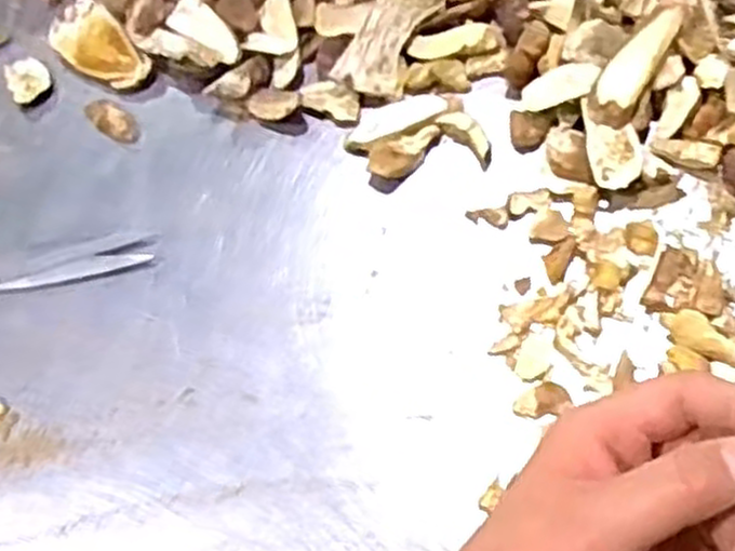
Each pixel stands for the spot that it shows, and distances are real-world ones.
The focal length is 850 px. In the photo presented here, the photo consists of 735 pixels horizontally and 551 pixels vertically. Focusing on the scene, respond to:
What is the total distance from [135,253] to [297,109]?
0.099 meters

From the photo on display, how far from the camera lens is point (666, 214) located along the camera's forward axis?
14.60 inches

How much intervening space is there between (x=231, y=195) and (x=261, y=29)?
3.50 inches

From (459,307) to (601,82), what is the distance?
12.2cm

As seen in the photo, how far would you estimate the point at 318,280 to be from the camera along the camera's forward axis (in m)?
0.395

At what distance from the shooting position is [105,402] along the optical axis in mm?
392

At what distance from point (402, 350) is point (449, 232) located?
0.059 m

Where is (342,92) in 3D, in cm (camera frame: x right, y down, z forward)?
(-1.0, -9.1, 42.3)

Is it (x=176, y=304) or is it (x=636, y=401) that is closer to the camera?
(x=636, y=401)

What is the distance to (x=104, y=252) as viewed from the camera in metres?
0.419

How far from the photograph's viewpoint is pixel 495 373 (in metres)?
0.361

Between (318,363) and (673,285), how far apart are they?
0.159 metres

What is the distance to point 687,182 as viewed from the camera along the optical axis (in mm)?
375

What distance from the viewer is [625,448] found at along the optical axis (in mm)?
271

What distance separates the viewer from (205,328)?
40.0 cm

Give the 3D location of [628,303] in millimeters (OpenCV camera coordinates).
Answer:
(115, 12, 358)

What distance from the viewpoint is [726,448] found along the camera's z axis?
247 mm

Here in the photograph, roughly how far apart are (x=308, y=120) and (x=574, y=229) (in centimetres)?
14.3

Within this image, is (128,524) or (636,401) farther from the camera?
(128,524)

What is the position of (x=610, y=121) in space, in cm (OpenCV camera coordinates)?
(11.1, -7.1, 37.2)
